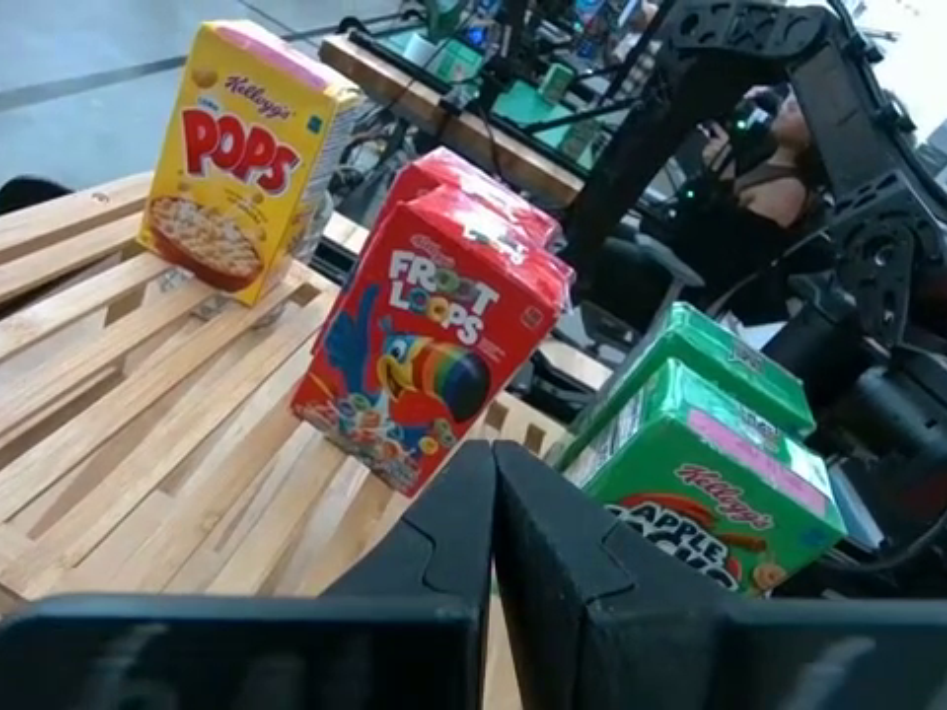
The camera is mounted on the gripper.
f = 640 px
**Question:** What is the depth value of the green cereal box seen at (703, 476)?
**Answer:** Around 21.7 centimetres

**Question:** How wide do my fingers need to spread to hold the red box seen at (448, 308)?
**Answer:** Around 7.3 centimetres

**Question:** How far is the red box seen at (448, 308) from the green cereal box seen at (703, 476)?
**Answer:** Around 11.0 centimetres

